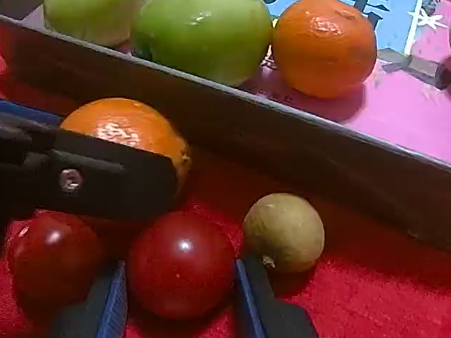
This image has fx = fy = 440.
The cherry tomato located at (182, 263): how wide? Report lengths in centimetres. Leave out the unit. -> 2.8
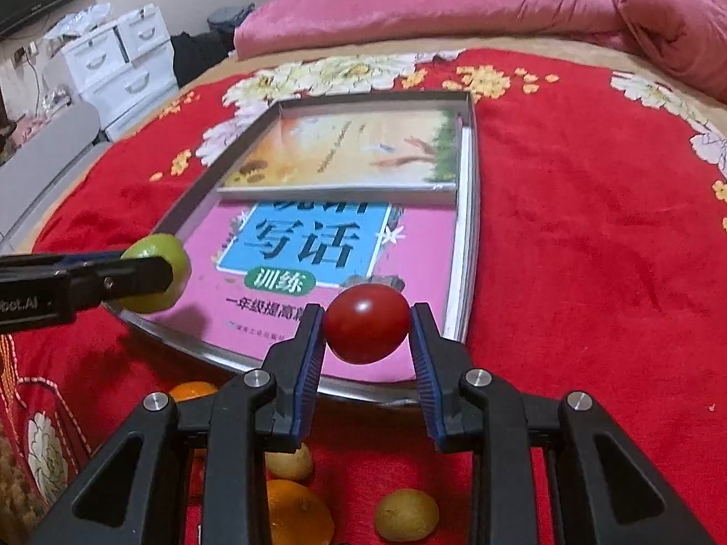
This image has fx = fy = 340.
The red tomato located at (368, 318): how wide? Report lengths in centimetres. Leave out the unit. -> 2.9
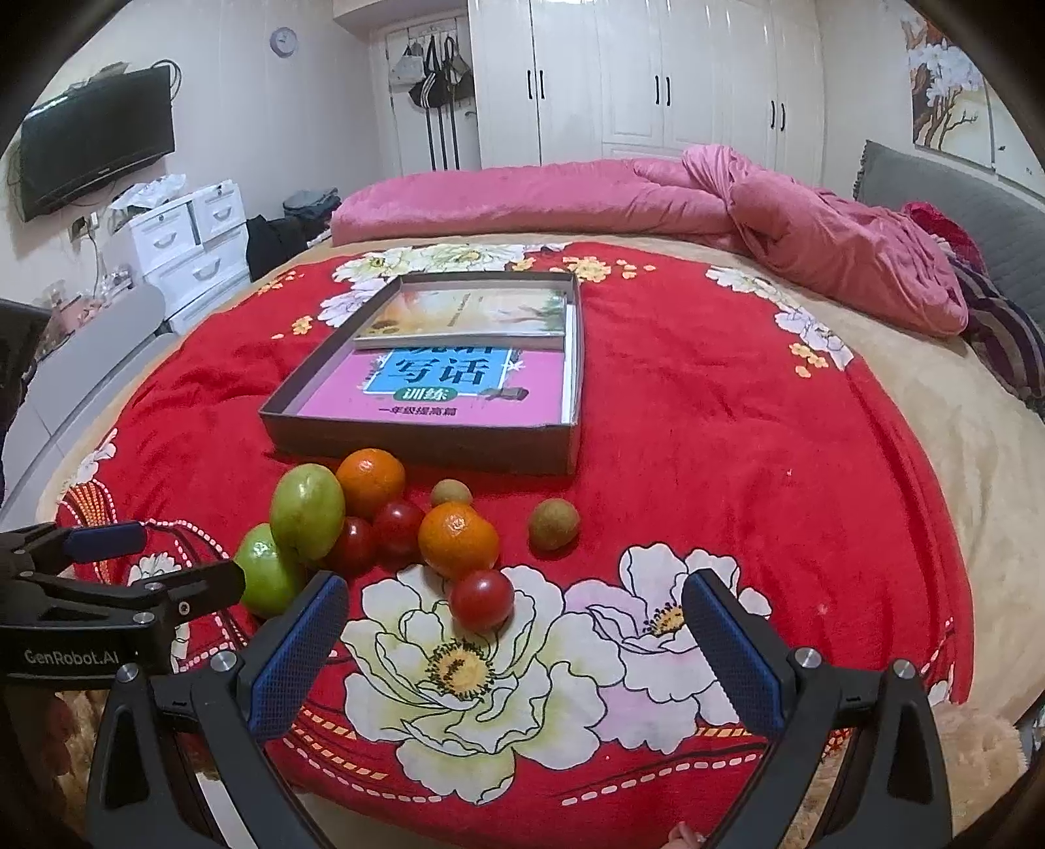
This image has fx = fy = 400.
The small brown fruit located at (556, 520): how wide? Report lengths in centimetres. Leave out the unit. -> 2.6
